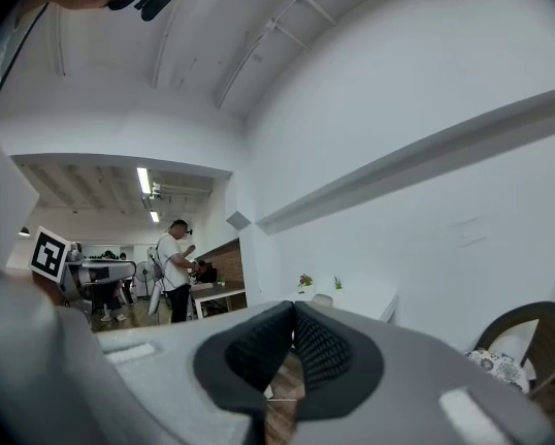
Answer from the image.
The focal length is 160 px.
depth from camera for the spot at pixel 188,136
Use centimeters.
165 centimeters
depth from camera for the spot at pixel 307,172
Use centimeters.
112 centimeters
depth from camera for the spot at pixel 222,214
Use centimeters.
304 centimeters
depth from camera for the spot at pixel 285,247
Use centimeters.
157 centimeters
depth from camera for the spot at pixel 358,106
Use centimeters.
78 centimeters
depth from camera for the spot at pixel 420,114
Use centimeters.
49 centimeters
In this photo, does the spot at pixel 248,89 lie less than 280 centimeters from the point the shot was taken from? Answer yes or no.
yes
